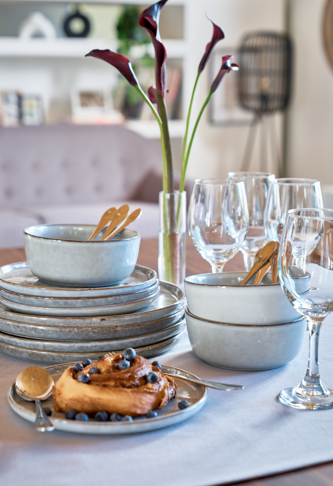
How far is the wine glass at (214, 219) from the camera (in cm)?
84.8
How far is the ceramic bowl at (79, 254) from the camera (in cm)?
71.1
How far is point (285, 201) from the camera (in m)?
0.830
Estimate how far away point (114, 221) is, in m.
0.833
